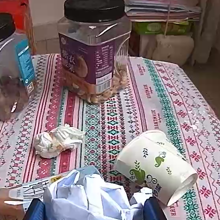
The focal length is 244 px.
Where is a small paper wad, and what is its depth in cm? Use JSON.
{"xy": [57, 140], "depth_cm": 32.4}
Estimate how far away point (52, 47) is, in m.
1.140
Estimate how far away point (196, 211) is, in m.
0.276
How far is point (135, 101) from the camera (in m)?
0.416
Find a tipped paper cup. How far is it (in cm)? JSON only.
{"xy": [155, 165], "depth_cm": 26.9}
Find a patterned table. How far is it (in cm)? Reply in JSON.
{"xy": [198, 103], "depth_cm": 40.0}
